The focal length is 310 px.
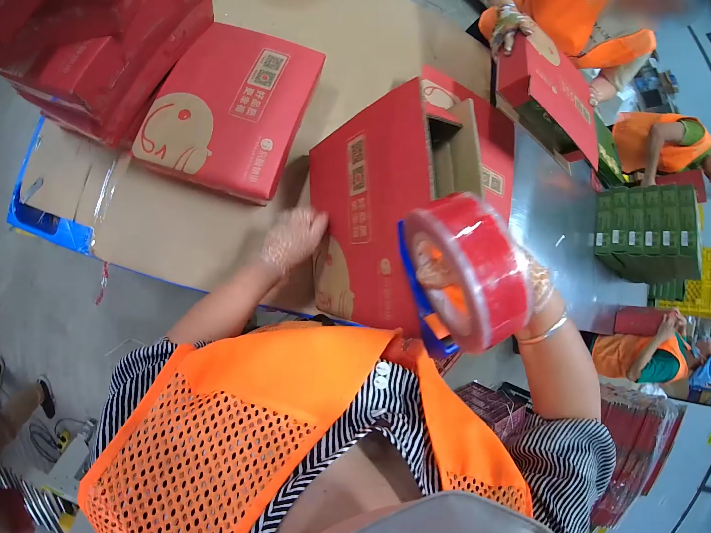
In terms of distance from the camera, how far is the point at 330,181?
0.500m

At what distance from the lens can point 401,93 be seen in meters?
0.326

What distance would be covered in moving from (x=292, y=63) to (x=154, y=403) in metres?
0.563

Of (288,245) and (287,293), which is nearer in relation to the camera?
(288,245)

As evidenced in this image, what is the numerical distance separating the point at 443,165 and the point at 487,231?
27.2 cm

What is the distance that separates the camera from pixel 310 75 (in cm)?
48.0

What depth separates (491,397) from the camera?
59.04 inches

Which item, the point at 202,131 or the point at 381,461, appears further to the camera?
the point at 202,131

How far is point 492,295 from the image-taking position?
0.566 feet

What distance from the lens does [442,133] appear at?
0.399 metres

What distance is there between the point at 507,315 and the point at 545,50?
2.352 ft

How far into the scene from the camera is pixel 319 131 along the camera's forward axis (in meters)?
0.594

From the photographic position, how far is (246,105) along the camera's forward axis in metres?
0.444

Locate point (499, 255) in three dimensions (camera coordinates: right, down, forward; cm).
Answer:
(8.8, -0.6, 17.3)

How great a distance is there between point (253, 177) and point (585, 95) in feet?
2.842

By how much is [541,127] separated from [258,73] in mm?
641

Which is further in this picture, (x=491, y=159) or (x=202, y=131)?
(x=491, y=159)

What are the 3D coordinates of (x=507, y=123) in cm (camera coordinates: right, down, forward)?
(37.6, -35.2, 62.8)

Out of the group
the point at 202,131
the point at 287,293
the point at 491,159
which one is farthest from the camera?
the point at 491,159

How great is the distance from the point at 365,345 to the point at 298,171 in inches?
16.86

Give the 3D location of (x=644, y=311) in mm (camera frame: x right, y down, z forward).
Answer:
(1582, 271, 1091)

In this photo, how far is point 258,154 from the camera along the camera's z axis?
45.8cm

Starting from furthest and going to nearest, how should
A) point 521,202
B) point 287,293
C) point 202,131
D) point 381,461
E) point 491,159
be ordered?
point 521,202 → point 491,159 → point 287,293 → point 202,131 → point 381,461
